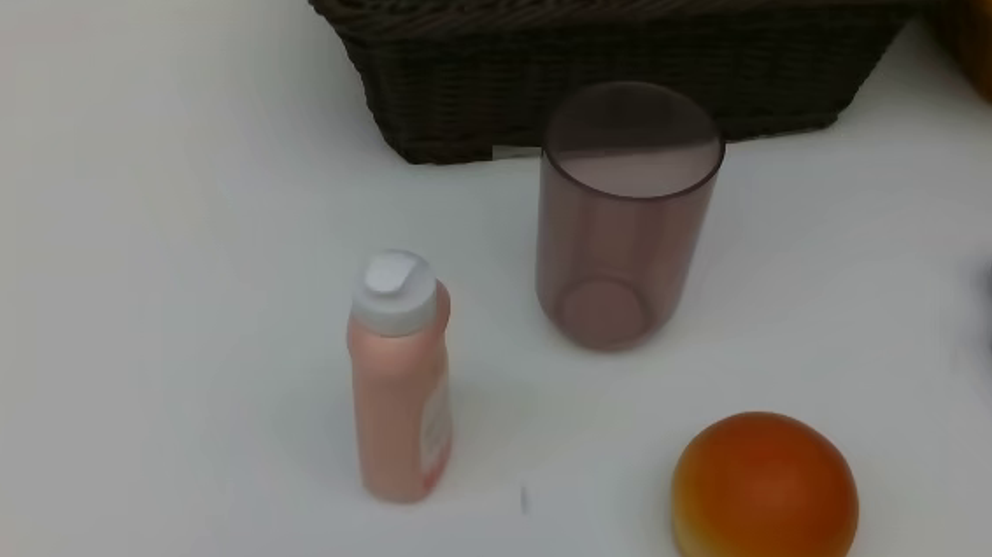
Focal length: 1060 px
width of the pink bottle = 0.034 meters
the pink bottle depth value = 0.352 meters
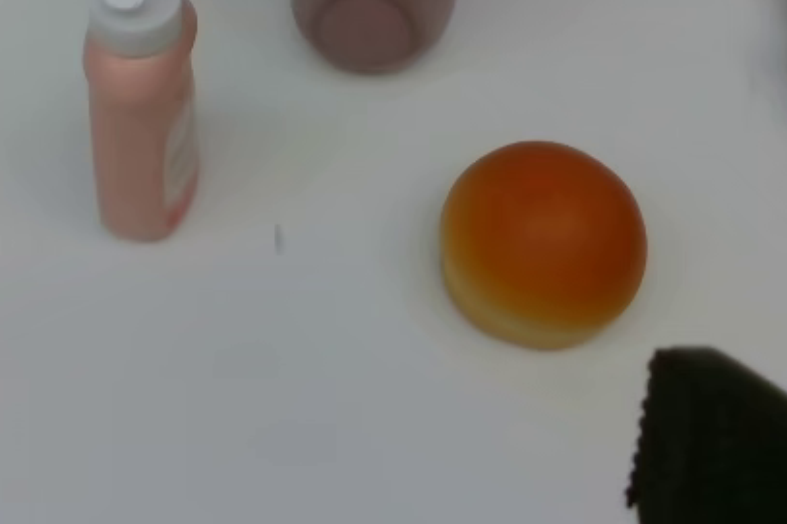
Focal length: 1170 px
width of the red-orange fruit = 0.065 meters
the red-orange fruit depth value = 0.369 meters
